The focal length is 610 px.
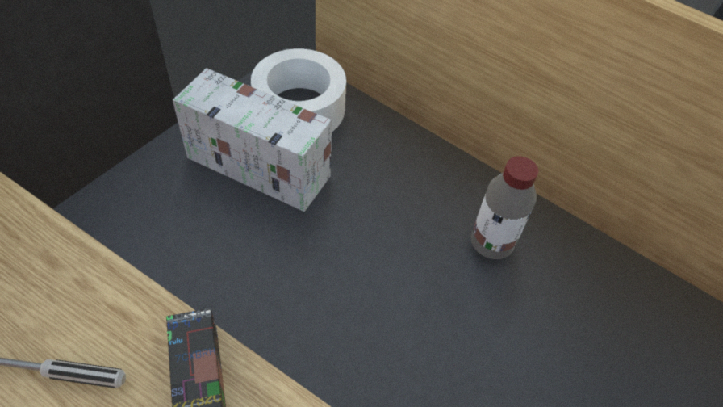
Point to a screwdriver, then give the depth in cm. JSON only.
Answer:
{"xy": [72, 371], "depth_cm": 52.9}

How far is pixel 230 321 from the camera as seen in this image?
0.584 metres

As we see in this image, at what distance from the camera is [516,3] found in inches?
25.76

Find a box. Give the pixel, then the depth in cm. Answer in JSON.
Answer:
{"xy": [255, 138], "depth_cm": 61.2}

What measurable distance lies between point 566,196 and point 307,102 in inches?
13.86

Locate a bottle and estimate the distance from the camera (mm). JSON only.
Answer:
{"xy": [505, 209], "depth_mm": 579}

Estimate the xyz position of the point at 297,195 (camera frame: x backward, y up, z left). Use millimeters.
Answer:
(-650, 9, 69)

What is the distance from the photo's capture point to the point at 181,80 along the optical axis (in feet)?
6.305

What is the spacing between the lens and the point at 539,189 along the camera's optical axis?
0.804m

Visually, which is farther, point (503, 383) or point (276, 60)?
point (276, 60)

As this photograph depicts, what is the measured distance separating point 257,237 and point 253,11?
5.561 feet

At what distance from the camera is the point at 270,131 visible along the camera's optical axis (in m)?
0.613

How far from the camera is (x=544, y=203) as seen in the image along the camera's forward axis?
695 mm

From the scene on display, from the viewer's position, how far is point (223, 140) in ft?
2.104

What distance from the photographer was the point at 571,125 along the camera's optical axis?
2.318 ft

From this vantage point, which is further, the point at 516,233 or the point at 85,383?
the point at 516,233

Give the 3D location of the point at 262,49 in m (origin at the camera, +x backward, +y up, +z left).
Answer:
(-2.035, 0.514, 0.331)

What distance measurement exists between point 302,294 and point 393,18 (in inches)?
15.14

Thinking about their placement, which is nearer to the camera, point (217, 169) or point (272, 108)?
point (272, 108)

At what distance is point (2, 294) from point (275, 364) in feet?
0.902
